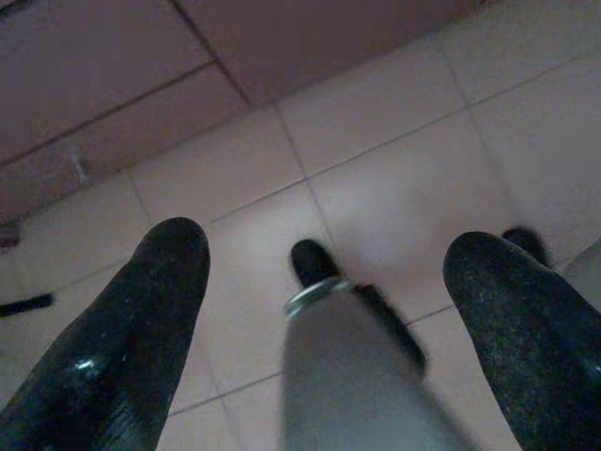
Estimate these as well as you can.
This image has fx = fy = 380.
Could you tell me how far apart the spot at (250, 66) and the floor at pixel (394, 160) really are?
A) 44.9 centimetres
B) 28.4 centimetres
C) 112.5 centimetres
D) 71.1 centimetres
B)
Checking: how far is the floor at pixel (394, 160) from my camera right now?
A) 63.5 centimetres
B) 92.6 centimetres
A)
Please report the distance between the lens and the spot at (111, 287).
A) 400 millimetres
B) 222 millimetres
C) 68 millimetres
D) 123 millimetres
C)
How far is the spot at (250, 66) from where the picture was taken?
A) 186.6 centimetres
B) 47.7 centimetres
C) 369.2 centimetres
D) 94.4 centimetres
B)
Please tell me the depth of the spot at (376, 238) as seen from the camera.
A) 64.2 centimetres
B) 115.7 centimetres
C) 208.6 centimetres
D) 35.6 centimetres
A)
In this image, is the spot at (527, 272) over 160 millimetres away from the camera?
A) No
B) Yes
A)
